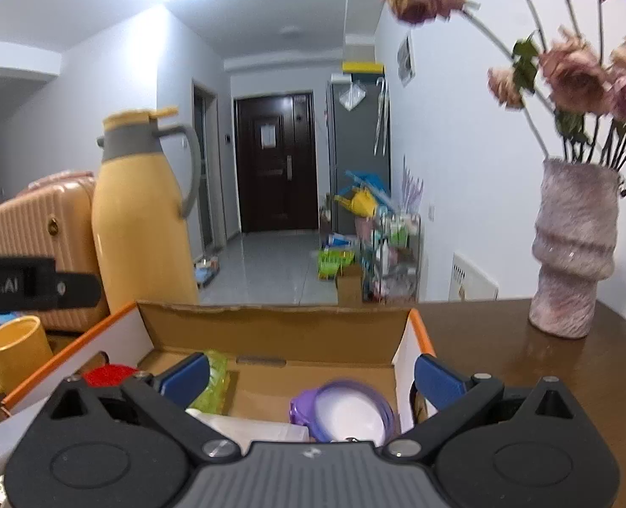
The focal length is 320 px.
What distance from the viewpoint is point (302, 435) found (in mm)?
176

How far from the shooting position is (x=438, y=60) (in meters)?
1.27

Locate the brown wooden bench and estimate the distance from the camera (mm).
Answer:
(503,336), 356 mm

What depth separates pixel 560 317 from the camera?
1.072 feet

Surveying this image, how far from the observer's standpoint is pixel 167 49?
2261 millimetres

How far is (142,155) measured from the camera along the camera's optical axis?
1.137ft

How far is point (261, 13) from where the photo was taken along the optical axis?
257.6cm

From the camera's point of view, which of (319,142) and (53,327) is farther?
(319,142)

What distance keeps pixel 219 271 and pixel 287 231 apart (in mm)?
1641

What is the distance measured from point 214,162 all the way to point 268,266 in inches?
64.85

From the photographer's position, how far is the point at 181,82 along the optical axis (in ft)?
8.82

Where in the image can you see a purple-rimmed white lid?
(346, 412)

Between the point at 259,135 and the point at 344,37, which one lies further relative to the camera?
the point at 259,135

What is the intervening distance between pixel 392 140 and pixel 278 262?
172.1 cm

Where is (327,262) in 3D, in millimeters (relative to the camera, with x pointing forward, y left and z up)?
(2666, -125, -73)

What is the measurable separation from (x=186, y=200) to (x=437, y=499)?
40.0cm

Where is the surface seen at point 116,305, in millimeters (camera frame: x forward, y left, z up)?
(365, 267, -64)

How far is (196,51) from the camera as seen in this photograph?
2922mm

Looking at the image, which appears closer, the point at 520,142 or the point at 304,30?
the point at 520,142
